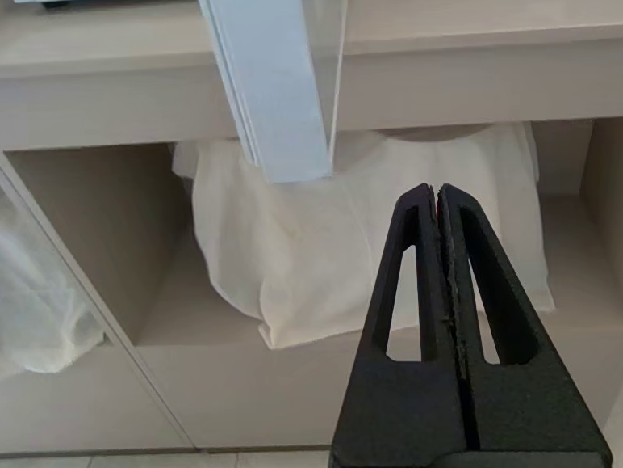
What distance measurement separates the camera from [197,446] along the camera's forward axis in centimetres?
115.4

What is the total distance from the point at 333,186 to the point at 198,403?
1.764 ft

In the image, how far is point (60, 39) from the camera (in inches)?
23.56

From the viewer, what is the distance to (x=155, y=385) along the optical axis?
100.1 centimetres

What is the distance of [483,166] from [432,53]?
0.24m

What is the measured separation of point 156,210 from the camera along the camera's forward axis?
1.01m

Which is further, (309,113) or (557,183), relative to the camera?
(557,183)

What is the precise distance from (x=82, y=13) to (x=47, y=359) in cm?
58.3

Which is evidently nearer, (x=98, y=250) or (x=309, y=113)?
(x=309, y=113)

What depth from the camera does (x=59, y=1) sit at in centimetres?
67.9

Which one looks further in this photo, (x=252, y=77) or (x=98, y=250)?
(x=98, y=250)

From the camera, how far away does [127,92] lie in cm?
57.8

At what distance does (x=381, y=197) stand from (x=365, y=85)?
9.40 inches

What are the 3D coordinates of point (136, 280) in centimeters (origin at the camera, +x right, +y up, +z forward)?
(-29.0, -7.7, 93.7)

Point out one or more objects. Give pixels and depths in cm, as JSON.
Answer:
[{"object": "door", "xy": [278, 85], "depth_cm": 27.4}]

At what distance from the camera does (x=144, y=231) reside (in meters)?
0.97

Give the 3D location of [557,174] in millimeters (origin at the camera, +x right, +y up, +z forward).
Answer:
(494, 121, 988)

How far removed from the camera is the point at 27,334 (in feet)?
3.13
